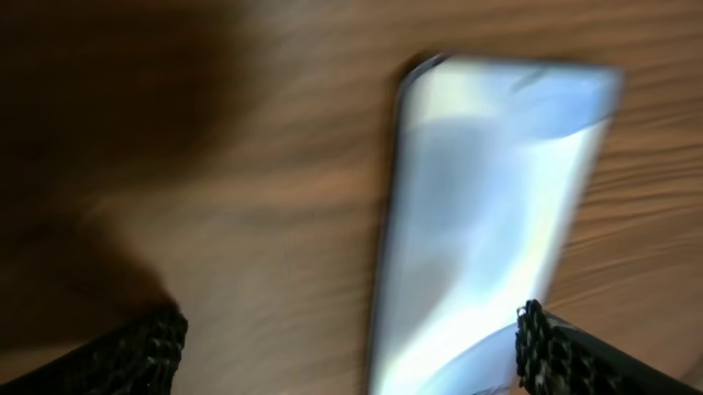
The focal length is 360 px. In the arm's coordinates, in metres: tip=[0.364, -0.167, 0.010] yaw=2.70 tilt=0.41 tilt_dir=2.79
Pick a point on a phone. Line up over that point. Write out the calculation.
Phone: pixel (501, 119)
Going straight down, the gripper lands at: (324, 281)
Offset right in the picture ≈ 0.060 m
Offset up in the picture ≈ 0.047 m
Picture right, in the arm's axes = (cos(yaw), sin(yaw)) = (cos(2.70), sin(2.70)) = (-0.904, 0.427)
Picture up, in the arm's axes = (-sin(yaw), cos(yaw)) = (-0.427, -0.904)
Move = offset right × picture right + offset up × picture up = 0.060 × (-0.904, 0.427) + 0.047 × (-0.427, -0.904) = (-0.074, -0.017) m
New position = tip + move = (0.364, -0.167) + (-0.074, -0.017) = (0.290, -0.184) m
Distance to move = √((-0.074)² + (-0.017)²) = 0.076 m
Lined up already (within 0.02 m)? 0.076 ≥ 0.02, so no
